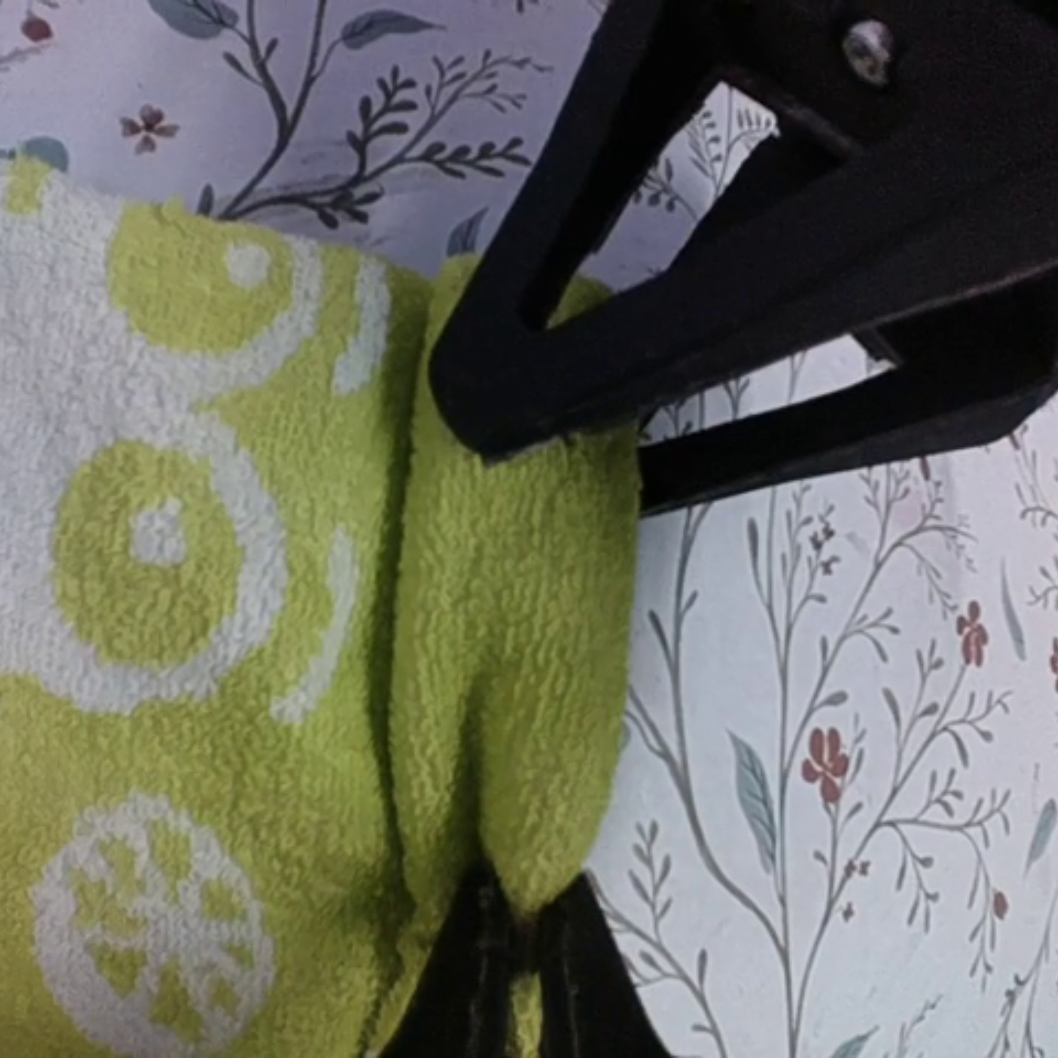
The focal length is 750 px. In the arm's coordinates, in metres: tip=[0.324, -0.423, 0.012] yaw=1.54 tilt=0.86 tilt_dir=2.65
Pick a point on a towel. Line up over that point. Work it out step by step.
Towel: pixel (208, 660)
Where the gripper would land: (514, 894)
Error right in the picture ≈ -0.043 m
Error up in the picture ≈ 0.030 m
Picture right, in the arm's axes = (cos(yaw), sin(yaw)) = (cos(1.54), sin(1.54)) = (0.031, 1.000)
Picture up, in the arm's axes = (-sin(yaw), cos(yaw)) = (-1.000, 0.031)
Move = error right × picture right + error up × picture up = -0.043 × (0.031, 1.000) + 0.030 × (-1.000, 0.031) = (-0.031, -0.042) m
Target = tip + move = (0.324, -0.423) + (-0.031, -0.042) = (0.293, -0.465) m
Distance to move = √((-0.031)² + (-0.042)²) = 0.052 m
Lined up to begin with (within 0.02 m)? 0.052 ≥ 0.02, so no
